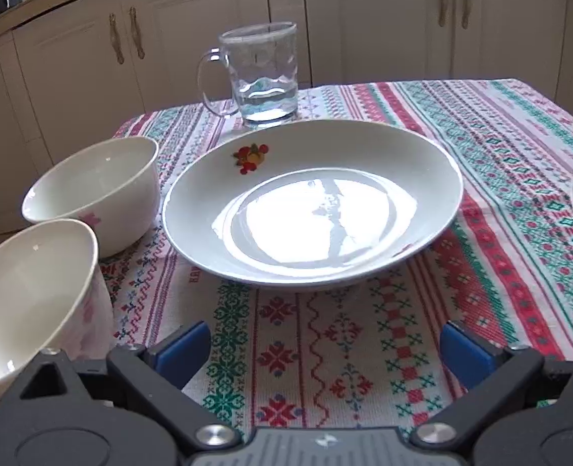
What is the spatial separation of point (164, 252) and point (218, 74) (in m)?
0.773

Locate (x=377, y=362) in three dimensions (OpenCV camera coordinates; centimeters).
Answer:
(3.9, 5.7, 15.4)

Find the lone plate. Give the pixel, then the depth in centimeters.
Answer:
(311, 198), 25.9 centimeters

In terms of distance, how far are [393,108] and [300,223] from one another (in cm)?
21.3

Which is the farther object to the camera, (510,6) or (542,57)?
(542,57)

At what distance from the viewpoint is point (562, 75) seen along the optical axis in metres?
0.814

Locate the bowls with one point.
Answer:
(93, 194)

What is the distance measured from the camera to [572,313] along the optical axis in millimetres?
148

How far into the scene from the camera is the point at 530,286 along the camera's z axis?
16.8cm

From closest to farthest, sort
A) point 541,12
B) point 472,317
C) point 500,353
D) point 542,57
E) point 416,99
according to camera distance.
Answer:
point 500,353
point 472,317
point 416,99
point 541,12
point 542,57

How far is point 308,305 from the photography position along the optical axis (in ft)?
0.611

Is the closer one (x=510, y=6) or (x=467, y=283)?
(x=467, y=283)

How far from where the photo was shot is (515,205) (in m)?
0.220

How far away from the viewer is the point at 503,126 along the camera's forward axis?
12.55 inches

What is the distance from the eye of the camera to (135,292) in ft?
0.690

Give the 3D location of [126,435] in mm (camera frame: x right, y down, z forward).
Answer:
(-29, 36, 56)

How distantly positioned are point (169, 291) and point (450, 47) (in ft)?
3.081

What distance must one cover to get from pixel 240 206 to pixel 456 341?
0.593 ft

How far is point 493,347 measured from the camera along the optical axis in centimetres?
9.6
